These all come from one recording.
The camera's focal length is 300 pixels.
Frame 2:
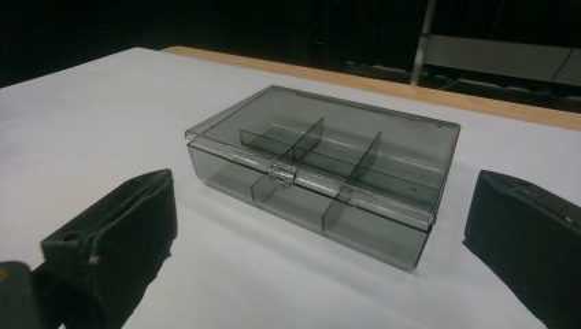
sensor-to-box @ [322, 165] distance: 0.28 meters
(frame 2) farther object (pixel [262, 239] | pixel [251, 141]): pixel [251, 141]
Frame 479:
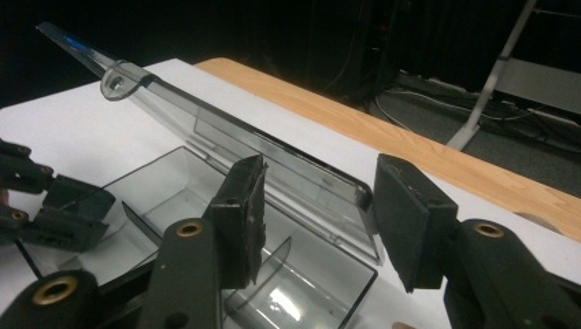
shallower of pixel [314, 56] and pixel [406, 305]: pixel [406, 305]
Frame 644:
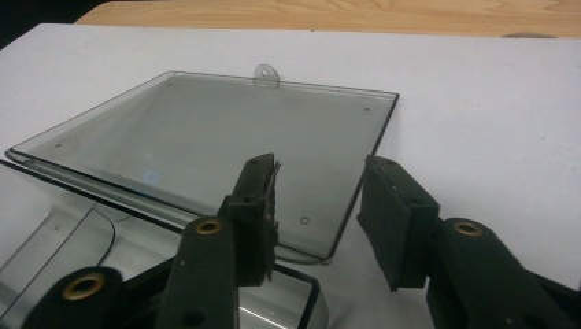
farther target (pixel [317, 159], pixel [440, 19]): pixel [440, 19]
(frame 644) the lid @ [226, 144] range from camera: 0.18 meters
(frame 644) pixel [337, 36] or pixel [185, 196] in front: pixel [185, 196]
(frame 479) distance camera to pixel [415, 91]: 1.88 meters
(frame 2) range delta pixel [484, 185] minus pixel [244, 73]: -0.40 meters
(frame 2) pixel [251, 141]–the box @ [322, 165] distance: 0.07 meters
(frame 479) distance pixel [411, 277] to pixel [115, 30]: 0.81 meters
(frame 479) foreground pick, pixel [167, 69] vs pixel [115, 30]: pixel [167, 69]
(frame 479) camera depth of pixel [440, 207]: 0.07 meters
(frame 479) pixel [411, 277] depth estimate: 0.07 meters
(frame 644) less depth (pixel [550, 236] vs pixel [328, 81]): pixel [550, 236]
